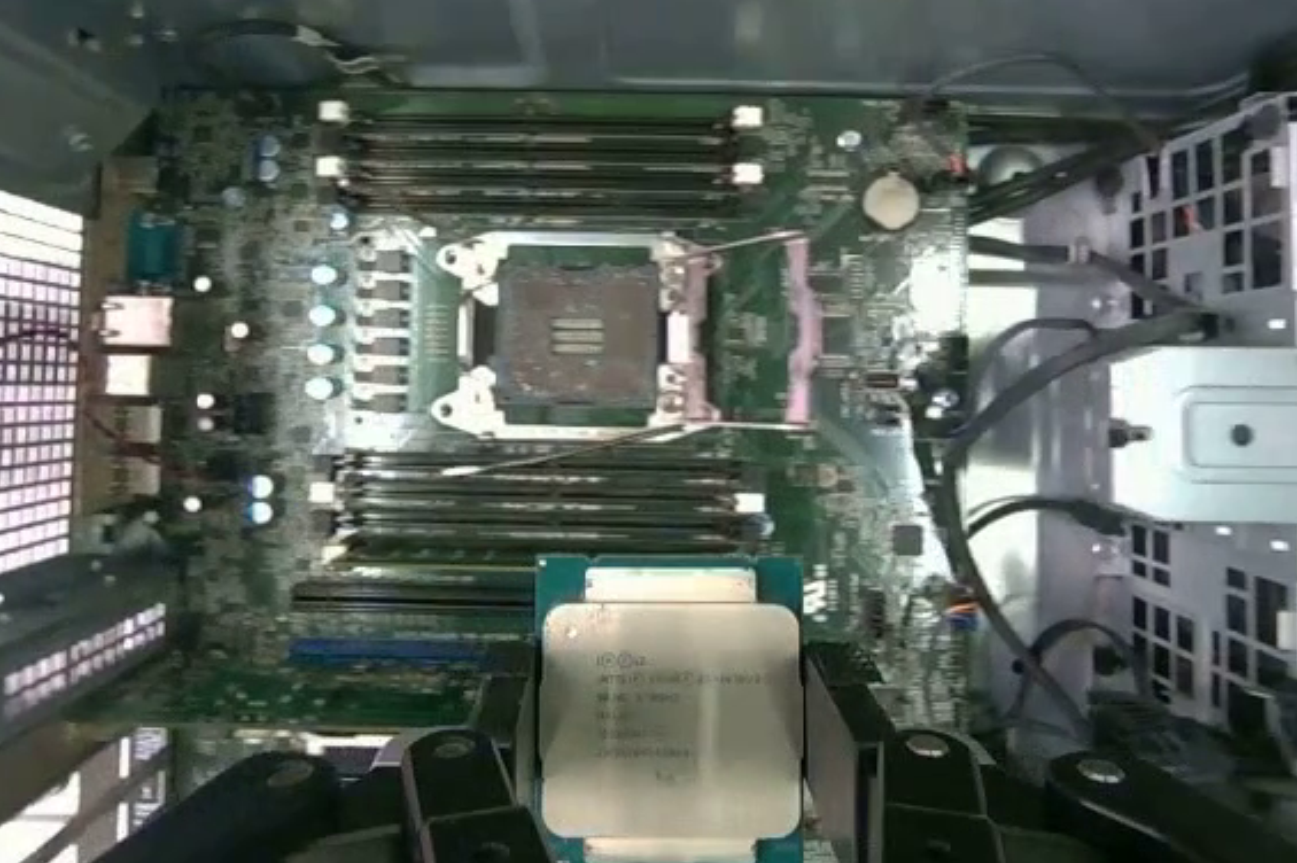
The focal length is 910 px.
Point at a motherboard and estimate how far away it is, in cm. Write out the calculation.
Pixel: (490, 331)
Edges: (158, 404), (909, 419)
Span in the image = sqrt((909 - 158)^2 + (419 - 404)^2) = 751 px
Actual span ≈ 27.1 cm
Depth = focal length * actual span / span in the image = 910 * 27.1 / 751 = 32.8 cm
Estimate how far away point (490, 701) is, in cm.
12.5
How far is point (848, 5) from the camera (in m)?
0.264
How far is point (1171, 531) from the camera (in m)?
0.310
